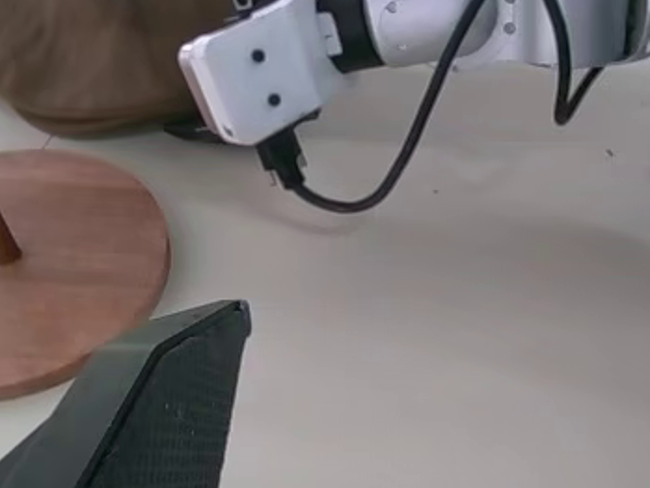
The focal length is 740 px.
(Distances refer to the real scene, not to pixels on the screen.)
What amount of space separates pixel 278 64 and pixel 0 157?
170 mm

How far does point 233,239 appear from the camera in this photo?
0.377m

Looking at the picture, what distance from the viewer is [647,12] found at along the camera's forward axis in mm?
294

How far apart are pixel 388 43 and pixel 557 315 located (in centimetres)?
15.0

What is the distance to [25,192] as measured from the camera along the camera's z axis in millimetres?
386

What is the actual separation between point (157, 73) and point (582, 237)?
0.246 metres

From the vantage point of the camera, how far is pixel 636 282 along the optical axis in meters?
0.361

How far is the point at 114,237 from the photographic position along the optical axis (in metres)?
0.367

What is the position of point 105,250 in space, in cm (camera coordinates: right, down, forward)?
(-10.1, 0.4, 36.2)

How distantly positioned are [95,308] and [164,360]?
0.275 metres

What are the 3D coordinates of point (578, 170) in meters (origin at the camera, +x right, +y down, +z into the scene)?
(0.147, -0.043, 0.416)

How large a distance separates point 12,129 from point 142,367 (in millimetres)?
400

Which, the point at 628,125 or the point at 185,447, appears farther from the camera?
the point at 628,125

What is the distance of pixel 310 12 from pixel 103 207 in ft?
0.467

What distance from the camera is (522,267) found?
36.6cm

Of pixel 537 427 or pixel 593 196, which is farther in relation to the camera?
pixel 593 196

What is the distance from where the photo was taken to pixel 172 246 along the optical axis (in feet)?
1.226

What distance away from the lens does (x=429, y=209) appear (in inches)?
15.35

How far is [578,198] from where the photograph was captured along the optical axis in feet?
1.314

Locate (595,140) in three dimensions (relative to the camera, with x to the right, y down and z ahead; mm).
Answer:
(164, -63, 433)

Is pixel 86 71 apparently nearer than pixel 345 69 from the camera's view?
No

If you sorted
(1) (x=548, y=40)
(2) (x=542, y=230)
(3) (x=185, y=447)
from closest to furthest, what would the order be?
1. (3) (x=185, y=447)
2. (1) (x=548, y=40)
3. (2) (x=542, y=230)

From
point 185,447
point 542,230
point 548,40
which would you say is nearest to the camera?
point 185,447
